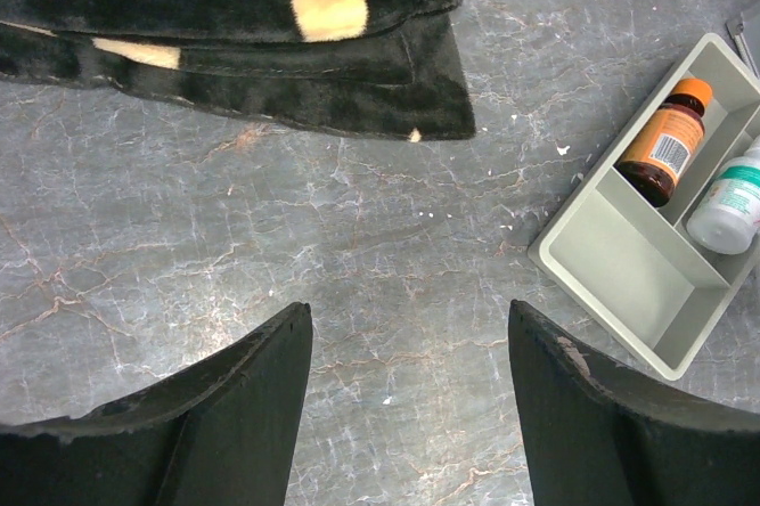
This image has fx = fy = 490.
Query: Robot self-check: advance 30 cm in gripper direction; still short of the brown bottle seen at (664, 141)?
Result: no
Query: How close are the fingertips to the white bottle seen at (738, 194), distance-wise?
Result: approximately 32.9 cm
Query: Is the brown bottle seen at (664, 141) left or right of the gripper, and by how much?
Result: right 18.1 cm
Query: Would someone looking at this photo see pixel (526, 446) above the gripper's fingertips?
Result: no
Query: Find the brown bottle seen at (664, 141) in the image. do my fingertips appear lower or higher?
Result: lower
